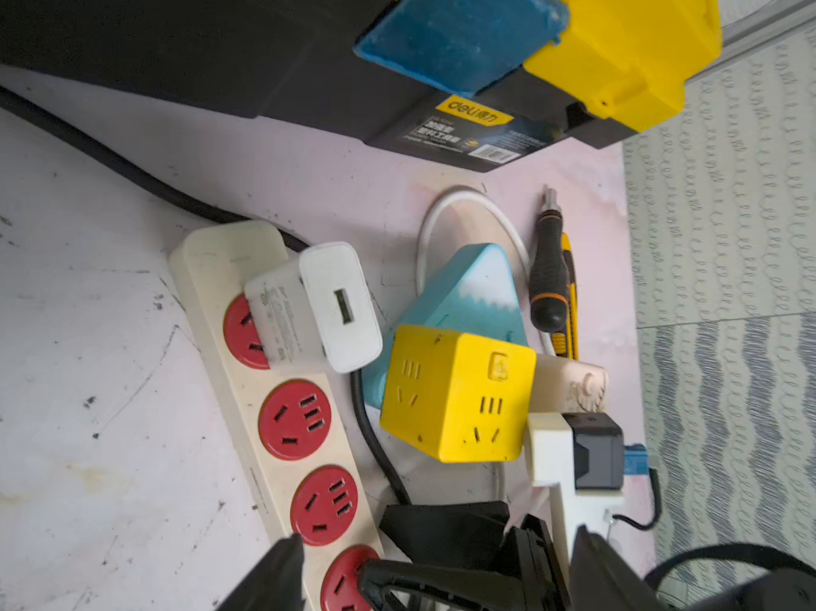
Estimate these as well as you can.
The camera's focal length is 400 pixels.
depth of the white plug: 6 inches.
